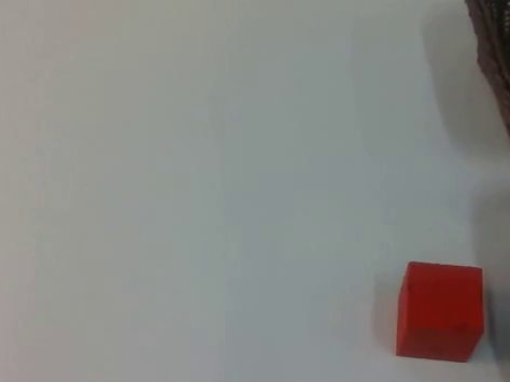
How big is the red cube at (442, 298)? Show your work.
True size ≈ 6.4 cm
Endpoints: (437, 358), (445, 265)
Apparent size = √((445 − 437)² + (358 − 265)²) = 93 px
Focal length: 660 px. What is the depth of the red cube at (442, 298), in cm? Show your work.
Distance from the camera = focal length × true size ÷ apparent size = 660 × 6.4 ÷ 93 = 45.4 cm
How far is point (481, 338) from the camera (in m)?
0.462
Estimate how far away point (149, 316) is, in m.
0.465
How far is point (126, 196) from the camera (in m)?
0.523
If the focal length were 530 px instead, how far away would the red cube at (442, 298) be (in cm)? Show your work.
Distance from the camera = focal length × true size ÷ apparent size = 530 × 6.4 ÷ 93 = 36.5 cm
